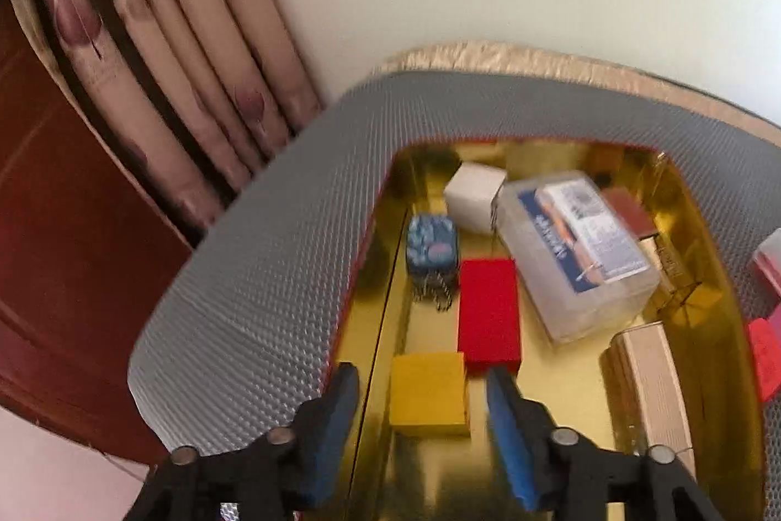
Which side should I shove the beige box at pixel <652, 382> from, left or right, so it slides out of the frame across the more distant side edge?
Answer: right
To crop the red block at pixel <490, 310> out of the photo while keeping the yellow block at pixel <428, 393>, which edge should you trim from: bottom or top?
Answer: top
